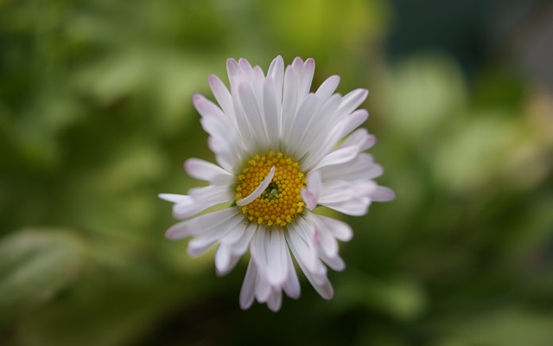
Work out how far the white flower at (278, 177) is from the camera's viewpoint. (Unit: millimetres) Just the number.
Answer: 100
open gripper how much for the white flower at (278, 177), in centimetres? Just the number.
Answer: 2.5
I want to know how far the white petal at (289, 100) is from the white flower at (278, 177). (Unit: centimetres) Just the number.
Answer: 0.9
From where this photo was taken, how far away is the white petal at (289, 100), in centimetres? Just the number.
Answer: 9.6
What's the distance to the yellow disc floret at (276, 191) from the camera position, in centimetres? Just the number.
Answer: 10.0
